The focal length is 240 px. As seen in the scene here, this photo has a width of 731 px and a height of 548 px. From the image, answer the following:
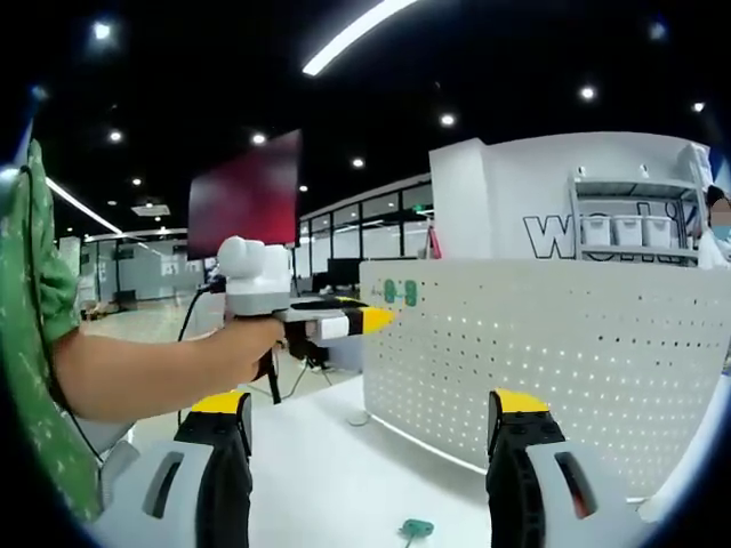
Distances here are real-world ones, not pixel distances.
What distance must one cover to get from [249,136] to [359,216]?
2781 millimetres

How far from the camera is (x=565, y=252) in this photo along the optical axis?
187.1 cm

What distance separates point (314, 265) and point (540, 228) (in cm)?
453.3

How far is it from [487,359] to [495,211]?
2594 millimetres

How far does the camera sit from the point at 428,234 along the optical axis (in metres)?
2.758

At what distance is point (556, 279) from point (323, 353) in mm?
2609

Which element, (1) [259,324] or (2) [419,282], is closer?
(1) [259,324]

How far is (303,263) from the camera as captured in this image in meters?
5.368

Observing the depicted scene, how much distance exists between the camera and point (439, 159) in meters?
2.640

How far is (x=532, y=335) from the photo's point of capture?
0.255 m

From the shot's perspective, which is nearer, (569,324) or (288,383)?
(569,324)

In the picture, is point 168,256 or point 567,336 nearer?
point 567,336

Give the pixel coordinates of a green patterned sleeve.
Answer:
(57, 291)

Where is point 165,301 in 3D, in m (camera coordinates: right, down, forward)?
(-4.601, 0.442, 3.969)

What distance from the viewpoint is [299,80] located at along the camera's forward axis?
1.778m

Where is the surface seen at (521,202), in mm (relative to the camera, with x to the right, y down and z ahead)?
(1687, -887, 2194)

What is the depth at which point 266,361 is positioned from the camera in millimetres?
238

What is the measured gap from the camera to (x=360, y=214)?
4877mm
